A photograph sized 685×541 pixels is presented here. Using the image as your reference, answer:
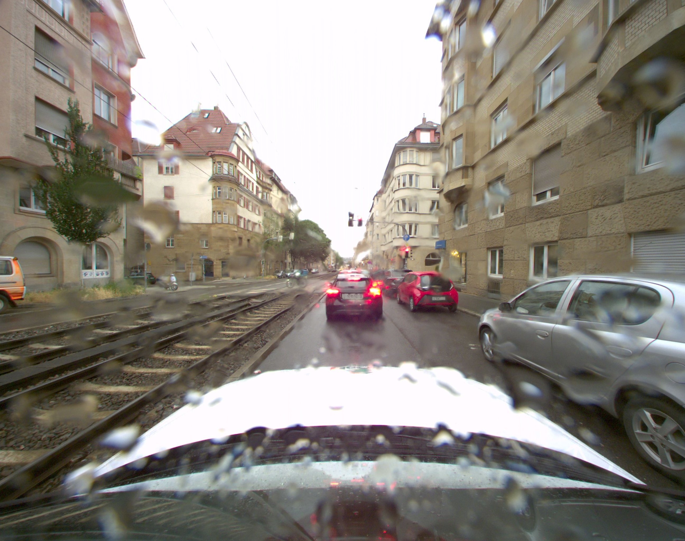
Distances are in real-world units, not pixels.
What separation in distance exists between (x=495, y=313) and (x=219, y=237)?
36.1 m

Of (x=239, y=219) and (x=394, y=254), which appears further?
(x=239, y=219)

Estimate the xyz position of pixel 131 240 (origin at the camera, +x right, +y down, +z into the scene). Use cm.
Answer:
(-3043, -391, 3613)

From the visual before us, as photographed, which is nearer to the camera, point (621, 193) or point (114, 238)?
point (621, 193)

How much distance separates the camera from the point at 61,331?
612 centimetres

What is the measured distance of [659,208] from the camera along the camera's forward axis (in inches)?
220

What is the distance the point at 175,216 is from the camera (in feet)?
113

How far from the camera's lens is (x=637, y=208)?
6.02 m

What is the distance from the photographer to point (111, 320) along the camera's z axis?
7.40 metres

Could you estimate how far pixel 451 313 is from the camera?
344 inches

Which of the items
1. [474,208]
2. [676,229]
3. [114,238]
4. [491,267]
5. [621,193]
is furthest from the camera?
[114,238]

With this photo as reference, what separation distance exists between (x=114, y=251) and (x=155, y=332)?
16.8 m

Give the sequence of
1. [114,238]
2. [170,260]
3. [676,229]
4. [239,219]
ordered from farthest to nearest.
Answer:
[239,219] → [170,260] → [114,238] → [676,229]

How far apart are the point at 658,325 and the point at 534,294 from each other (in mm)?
1431

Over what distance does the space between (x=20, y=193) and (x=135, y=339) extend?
14566mm

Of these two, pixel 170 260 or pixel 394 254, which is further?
pixel 170 260

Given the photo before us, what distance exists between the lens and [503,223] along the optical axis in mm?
11194

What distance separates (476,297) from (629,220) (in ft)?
22.7

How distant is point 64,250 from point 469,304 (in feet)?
70.9

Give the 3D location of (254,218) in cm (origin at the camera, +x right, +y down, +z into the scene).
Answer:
(-1589, -858, 4388)

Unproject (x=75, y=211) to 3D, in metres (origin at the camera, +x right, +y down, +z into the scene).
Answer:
(-12.46, -2.58, 11.76)

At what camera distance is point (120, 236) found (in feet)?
59.6

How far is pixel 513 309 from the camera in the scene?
3.82 meters
